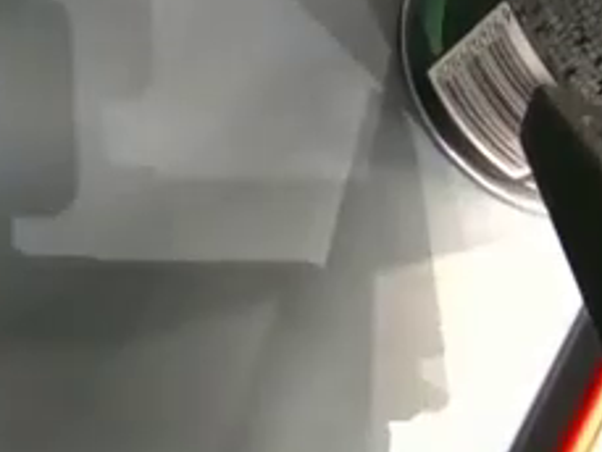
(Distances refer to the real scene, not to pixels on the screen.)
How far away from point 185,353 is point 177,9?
6.9 cm

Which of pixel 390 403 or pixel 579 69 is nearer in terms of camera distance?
pixel 579 69

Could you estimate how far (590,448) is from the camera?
0.557 feet

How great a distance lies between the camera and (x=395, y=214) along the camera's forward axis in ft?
0.563

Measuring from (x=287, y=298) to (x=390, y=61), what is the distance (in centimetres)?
5.2

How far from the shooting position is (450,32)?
0.501 feet

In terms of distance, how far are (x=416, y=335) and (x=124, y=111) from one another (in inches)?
2.73

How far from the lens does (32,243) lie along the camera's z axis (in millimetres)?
159

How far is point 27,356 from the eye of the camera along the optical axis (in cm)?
15.6

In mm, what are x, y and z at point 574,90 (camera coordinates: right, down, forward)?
(38, -20, 131)

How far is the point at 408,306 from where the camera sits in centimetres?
16.9

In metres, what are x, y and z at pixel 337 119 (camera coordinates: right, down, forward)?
(0.007, -0.021, 0.173)

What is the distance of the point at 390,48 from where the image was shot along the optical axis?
17.8 centimetres

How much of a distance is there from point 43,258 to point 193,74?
0.047 m

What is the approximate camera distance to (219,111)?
0.170 m

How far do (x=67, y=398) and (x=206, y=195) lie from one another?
4.6cm

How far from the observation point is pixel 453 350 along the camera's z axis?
0.169 m

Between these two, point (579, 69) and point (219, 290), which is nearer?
point (579, 69)

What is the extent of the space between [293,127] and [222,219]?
0.023 m

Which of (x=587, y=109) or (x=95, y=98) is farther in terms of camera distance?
(x=95, y=98)

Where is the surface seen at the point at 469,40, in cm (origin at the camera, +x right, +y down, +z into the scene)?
(2.7, -3.1, 14.8)
